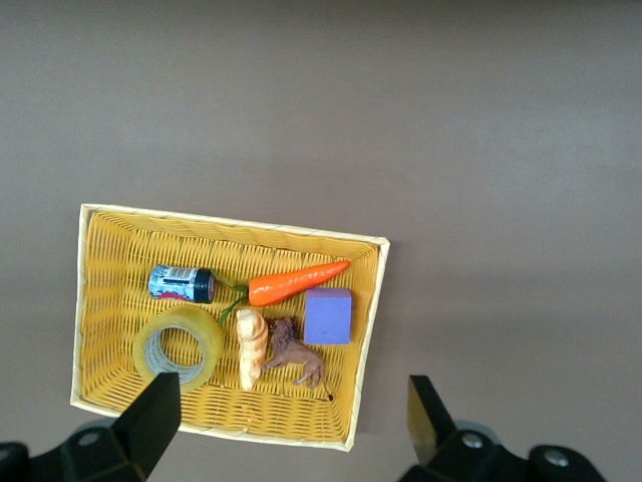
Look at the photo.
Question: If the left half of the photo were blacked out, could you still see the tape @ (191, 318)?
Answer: no

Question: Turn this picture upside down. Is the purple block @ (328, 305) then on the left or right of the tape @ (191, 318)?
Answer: left

